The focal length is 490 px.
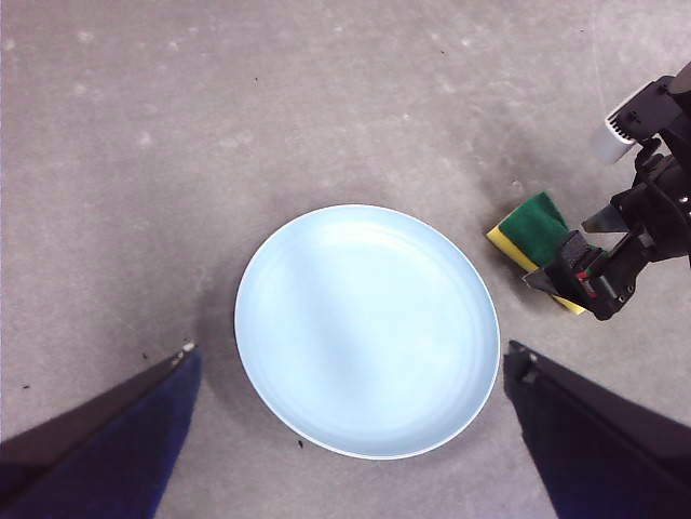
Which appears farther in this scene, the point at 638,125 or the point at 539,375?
the point at 638,125

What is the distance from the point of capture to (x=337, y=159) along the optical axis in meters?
0.47

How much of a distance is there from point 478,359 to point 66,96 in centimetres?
42.7

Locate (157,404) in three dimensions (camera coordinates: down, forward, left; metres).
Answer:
(0.024, 0.082, 0.033)

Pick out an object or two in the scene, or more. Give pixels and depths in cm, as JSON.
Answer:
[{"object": "sponge", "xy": [530, 234], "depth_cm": 43.8}, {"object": "plate", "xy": [367, 330], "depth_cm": 38.6}]

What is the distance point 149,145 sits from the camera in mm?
438

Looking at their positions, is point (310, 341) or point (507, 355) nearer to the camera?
point (507, 355)

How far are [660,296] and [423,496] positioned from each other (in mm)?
478

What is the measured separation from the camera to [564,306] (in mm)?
443

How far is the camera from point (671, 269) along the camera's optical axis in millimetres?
493

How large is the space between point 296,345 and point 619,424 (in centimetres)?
31.0

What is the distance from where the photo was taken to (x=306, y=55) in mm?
538

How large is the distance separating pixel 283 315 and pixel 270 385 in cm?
5.8

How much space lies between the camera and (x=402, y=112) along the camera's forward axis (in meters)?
0.53

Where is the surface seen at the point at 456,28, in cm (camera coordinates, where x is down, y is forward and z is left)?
(-29.2, 62.0, -12.8)

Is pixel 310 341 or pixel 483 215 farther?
pixel 483 215

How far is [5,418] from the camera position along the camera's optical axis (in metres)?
0.31

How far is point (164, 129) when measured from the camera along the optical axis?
1.477ft
